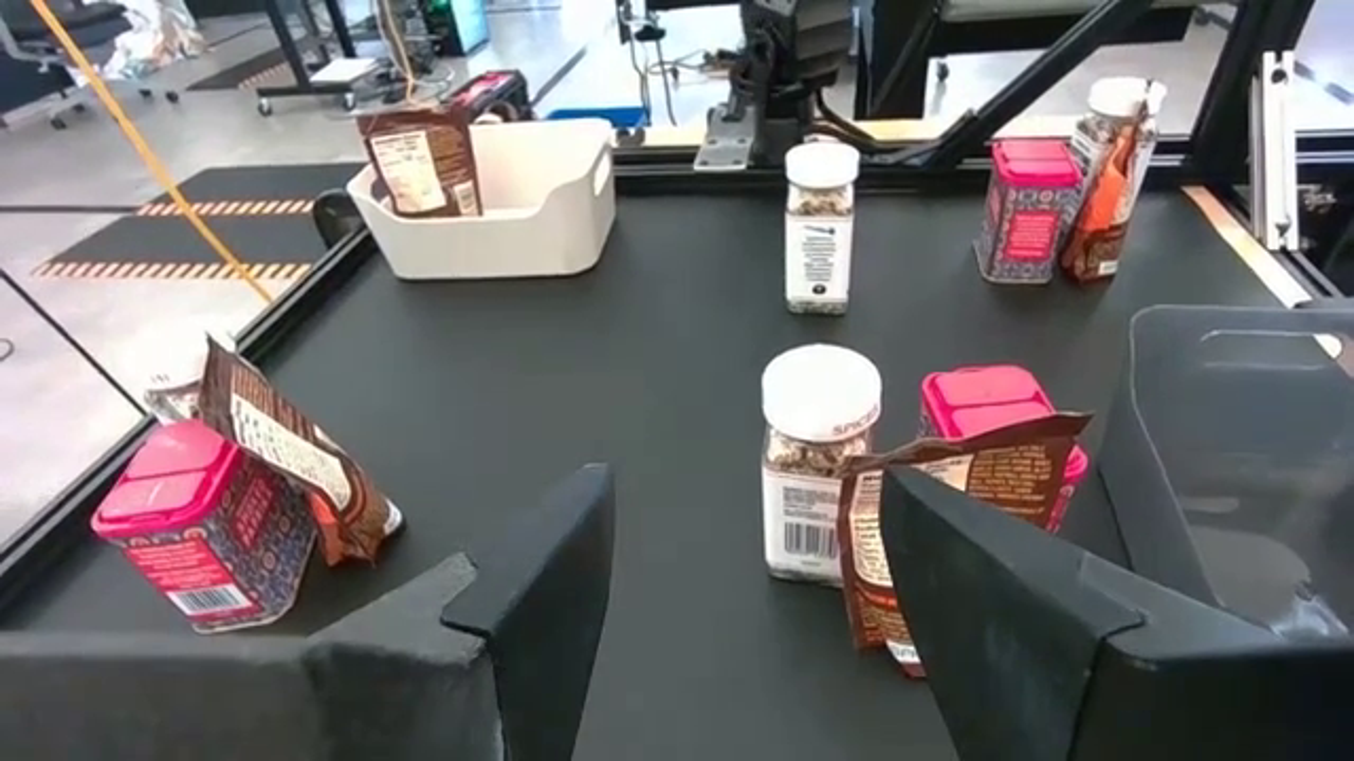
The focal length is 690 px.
### how wide the white lid at (819,381) is? Measure in cm. No need to be exact. Leave out the unit.
4

### In the actual world, the brown packet at (246,411) is how far from the white lid at (819,381)? Measure in cm. No need to be exact. Leave out the unit.
25

